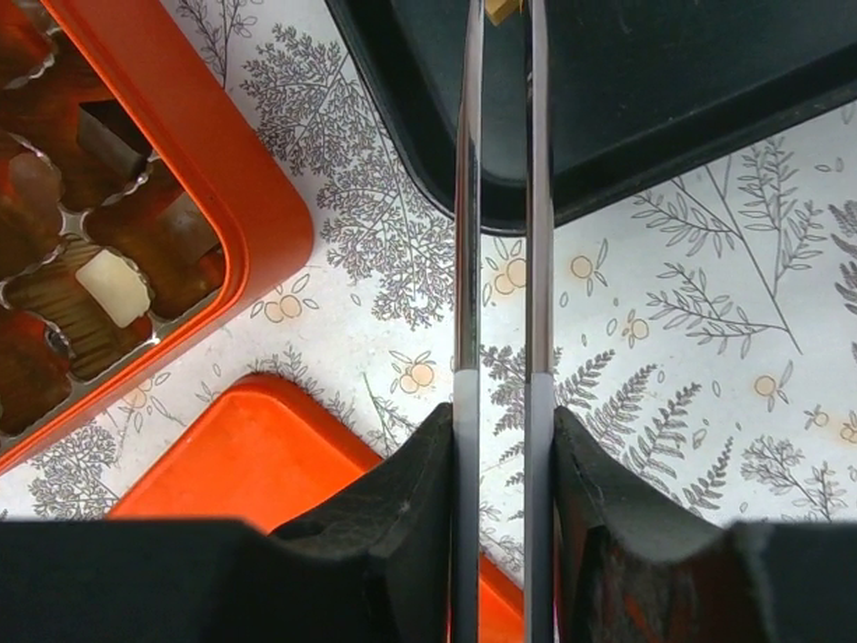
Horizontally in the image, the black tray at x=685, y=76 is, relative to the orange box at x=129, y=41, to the right.
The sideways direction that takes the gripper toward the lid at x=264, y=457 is left.
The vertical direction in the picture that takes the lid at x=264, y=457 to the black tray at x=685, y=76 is up.
